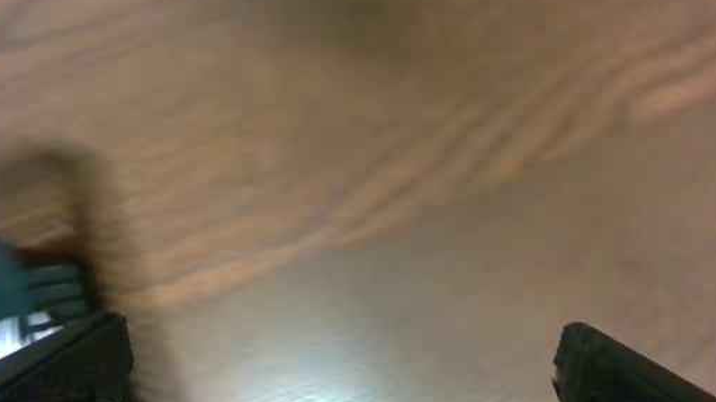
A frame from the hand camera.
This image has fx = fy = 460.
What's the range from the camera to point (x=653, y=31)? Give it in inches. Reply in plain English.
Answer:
Along the camera's viewing axis, point (x=653, y=31) is 13.0 inches out.
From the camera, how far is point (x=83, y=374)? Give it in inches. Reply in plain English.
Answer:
The range from the camera to point (x=83, y=374) is 3.2 inches.
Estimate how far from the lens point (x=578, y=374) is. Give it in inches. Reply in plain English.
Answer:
Seen from the camera, point (x=578, y=374) lies at a depth of 3.5 inches.
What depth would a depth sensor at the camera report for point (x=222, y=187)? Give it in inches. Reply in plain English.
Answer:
From the viewpoint of this photo, point (x=222, y=187) is 12.9 inches away.
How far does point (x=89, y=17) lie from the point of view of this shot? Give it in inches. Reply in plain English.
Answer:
The estimated depth of point (x=89, y=17) from the camera is 13.3 inches.
